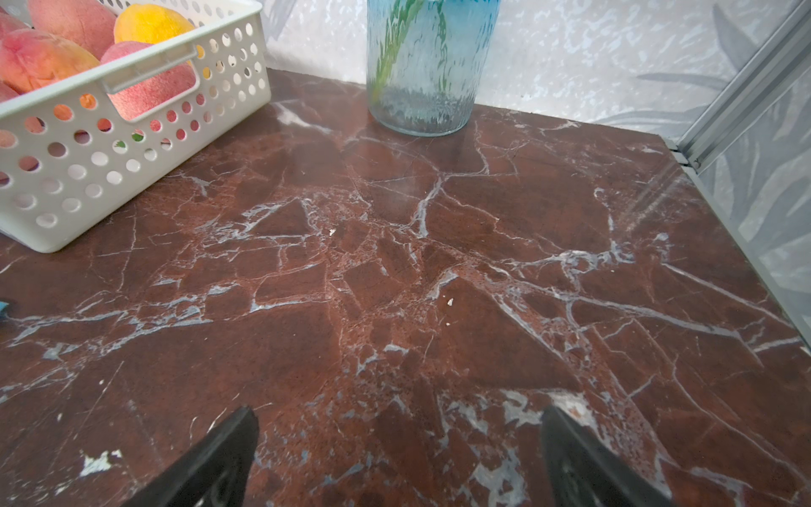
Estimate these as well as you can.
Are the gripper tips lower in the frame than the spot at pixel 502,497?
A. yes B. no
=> B
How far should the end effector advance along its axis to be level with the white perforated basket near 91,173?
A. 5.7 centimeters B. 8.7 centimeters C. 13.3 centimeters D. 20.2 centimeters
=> C
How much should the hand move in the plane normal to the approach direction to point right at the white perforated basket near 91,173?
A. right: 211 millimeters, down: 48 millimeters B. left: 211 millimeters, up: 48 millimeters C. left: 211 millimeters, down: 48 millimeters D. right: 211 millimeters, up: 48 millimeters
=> B
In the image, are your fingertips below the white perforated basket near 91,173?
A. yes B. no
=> A
